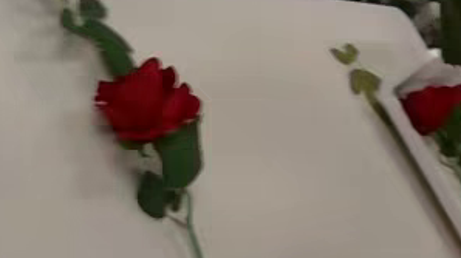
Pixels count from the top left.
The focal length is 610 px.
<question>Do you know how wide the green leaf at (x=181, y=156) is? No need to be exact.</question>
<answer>It's about 4 centimetres across.</answer>
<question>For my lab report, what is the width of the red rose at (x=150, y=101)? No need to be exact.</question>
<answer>Probably around 8 centimetres.</answer>
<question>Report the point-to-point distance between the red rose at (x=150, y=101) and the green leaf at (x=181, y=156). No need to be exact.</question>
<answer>I get 6 centimetres.</answer>
